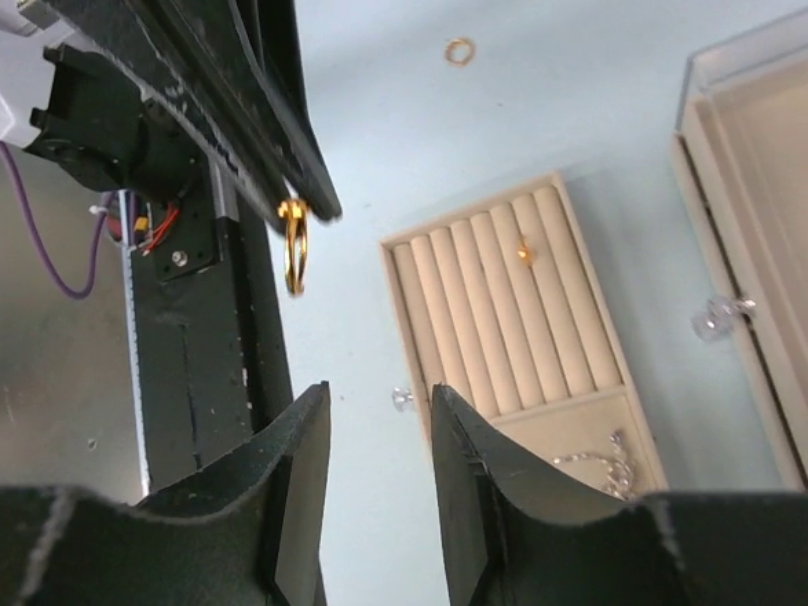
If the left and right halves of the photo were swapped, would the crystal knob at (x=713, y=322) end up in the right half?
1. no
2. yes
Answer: 1
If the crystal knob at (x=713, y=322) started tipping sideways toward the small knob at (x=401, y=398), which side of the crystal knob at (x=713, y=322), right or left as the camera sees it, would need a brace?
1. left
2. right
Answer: 1
